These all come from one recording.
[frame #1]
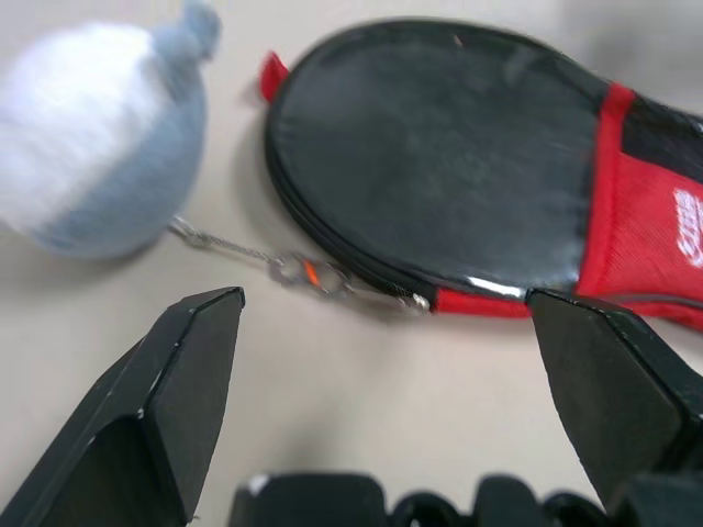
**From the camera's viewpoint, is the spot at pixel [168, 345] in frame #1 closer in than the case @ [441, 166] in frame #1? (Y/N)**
Y

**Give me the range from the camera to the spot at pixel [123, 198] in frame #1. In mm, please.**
140

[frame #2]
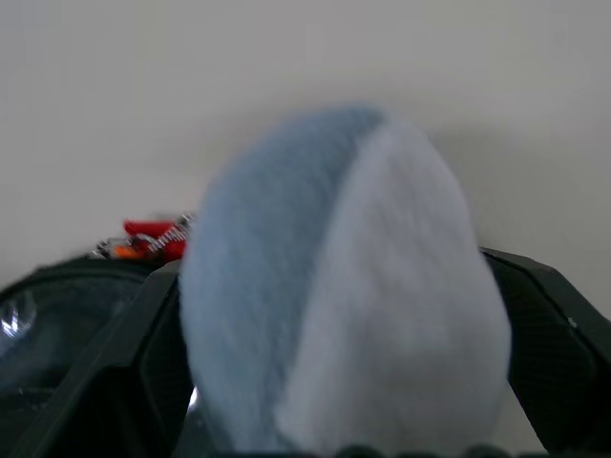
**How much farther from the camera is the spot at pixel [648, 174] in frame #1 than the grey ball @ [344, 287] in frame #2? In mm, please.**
131

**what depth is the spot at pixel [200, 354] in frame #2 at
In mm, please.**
66

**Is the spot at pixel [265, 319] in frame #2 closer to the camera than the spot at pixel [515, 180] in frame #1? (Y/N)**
Y

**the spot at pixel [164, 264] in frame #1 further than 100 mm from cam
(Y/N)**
Y

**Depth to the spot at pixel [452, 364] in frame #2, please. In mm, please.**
65

